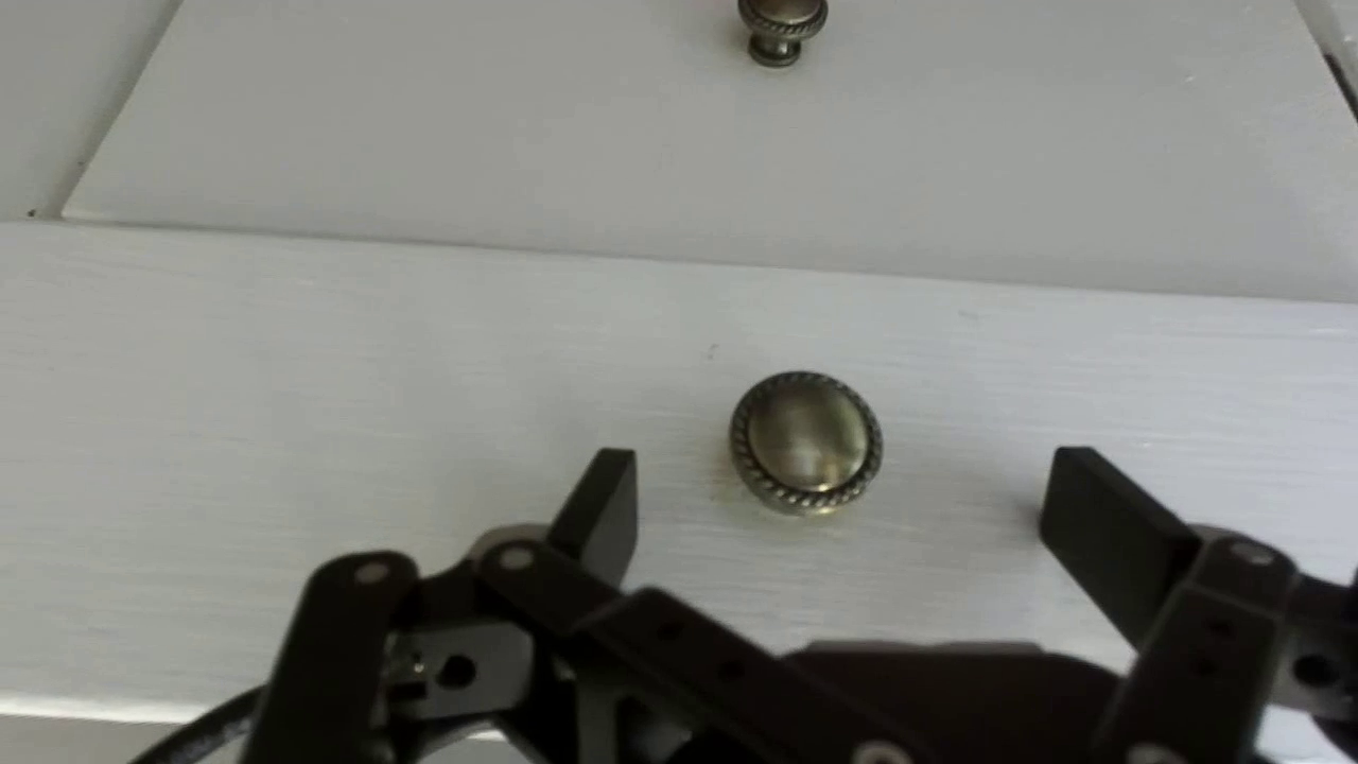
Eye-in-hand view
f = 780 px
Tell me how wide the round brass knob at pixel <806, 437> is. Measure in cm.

3.4 centimetres

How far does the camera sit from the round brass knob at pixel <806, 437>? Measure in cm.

17.4 centimetres

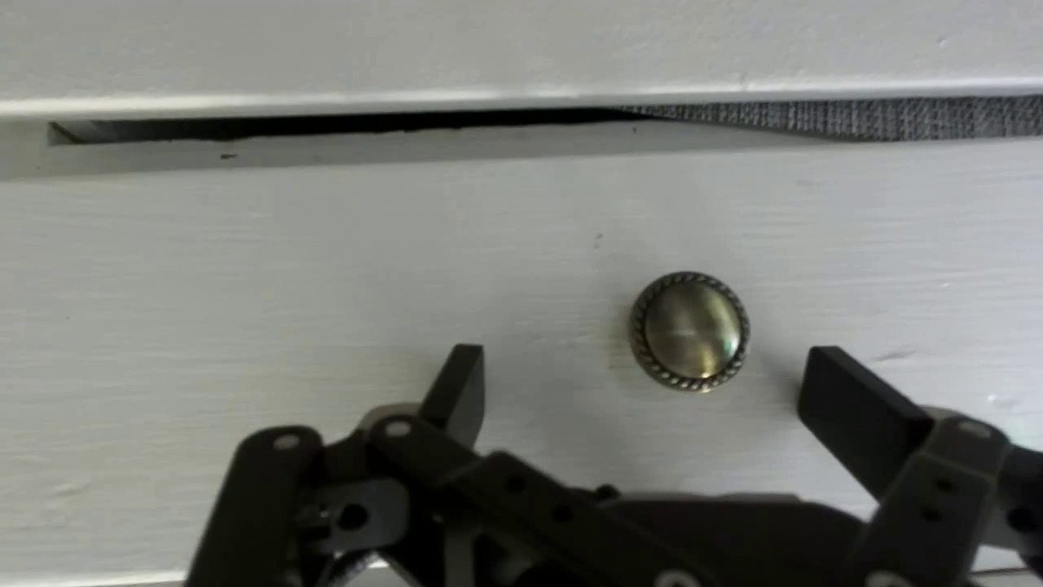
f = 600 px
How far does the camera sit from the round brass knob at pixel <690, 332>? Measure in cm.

15.2 centimetres

